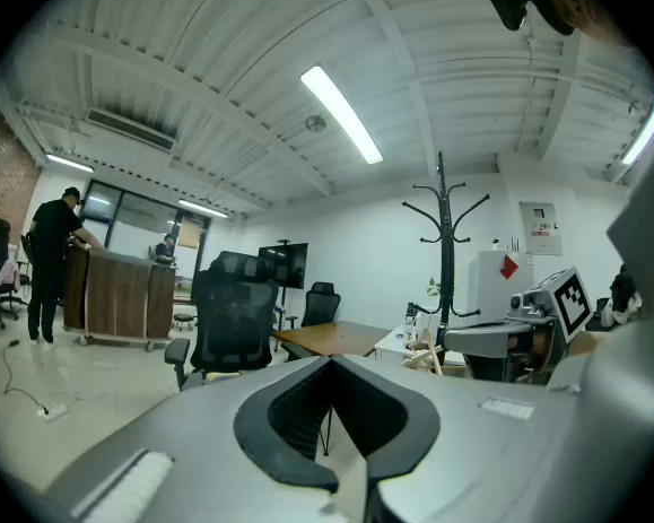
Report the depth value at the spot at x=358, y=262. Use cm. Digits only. 234
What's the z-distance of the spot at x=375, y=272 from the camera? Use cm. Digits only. 218
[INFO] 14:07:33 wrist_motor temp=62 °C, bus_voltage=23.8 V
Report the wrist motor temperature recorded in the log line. The wrist motor temperature was 62 °C.
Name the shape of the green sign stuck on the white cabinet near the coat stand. The sign is red, not green; it's a diamond.
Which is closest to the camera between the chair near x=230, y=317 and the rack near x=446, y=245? rack
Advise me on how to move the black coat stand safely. Grip its central pole and keep it upright.
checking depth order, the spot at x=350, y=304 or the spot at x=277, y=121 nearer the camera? spot at x=277, y=121
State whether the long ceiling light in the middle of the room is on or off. On.
